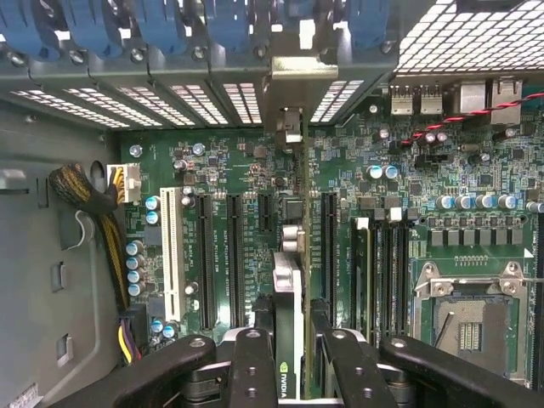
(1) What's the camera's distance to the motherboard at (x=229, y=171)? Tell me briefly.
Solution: Roughly 220 millimetres from the viewpoint.
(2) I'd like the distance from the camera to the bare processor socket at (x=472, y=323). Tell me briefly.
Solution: The bare processor socket at (x=472, y=323) sits about 223 millimetres away.
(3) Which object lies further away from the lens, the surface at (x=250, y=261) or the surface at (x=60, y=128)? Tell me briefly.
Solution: That's the surface at (x=250, y=261).
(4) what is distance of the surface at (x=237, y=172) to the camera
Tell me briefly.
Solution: 220 millimetres from the camera.
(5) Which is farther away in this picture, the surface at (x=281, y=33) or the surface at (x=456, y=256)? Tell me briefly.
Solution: I'd go with the surface at (x=456, y=256).
